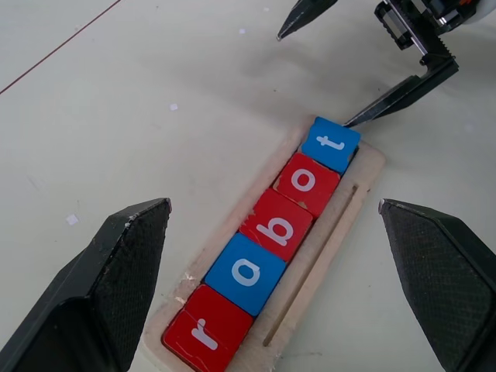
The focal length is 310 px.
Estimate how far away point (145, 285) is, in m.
0.08
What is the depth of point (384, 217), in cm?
10.1
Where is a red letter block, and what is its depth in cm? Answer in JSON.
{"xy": [307, 182], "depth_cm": 17.5}
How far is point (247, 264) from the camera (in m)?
0.15
